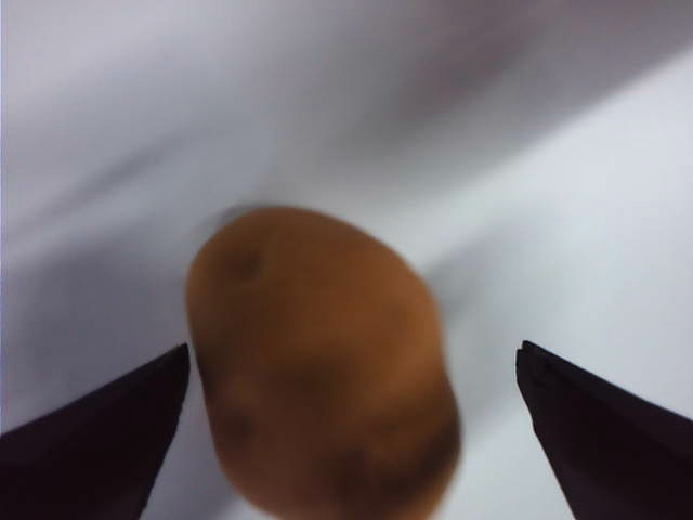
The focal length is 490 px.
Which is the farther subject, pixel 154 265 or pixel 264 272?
pixel 154 265

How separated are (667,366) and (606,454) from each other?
0.140m

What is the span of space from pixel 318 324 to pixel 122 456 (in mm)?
52

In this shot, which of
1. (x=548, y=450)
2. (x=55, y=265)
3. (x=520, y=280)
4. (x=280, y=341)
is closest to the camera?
(x=548, y=450)

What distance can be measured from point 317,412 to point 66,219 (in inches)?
4.18

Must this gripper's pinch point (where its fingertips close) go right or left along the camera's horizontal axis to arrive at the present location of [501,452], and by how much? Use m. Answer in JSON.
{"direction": "right", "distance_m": 0.032}

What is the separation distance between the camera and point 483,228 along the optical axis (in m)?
0.182

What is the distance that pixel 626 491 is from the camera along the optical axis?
0.068 m

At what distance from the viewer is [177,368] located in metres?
0.114

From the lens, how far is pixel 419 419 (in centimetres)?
12.1

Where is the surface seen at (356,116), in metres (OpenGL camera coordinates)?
(0.001, 0.052, -0.177)

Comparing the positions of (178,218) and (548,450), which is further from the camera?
(178,218)

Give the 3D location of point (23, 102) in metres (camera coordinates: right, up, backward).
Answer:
(-0.107, 0.051, -0.159)

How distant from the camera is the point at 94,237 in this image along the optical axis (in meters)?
0.160

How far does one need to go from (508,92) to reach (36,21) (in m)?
0.166

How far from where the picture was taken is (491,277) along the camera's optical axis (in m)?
0.182

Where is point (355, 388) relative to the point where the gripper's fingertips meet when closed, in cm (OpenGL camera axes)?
(0.0, -0.4, 1.5)

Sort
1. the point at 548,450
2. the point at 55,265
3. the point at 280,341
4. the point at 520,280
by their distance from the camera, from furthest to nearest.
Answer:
the point at 520,280 > the point at 55,265 > the point at 280,341 > the point at 548,450

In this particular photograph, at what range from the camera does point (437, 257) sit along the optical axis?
17.8 cm

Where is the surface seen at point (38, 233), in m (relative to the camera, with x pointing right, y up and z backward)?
(-0.100, 0.009, -0.157)

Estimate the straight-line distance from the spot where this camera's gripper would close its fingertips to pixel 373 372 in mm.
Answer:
14

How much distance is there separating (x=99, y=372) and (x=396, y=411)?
0.099 metres

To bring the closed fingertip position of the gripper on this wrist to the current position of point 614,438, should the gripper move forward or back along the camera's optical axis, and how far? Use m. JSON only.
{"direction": "back", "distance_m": 0.048}

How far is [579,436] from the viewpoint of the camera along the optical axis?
3.30 inches

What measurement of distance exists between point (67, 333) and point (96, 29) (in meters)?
0.101

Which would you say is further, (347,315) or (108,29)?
(108,29)

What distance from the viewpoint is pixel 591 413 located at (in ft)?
0.304
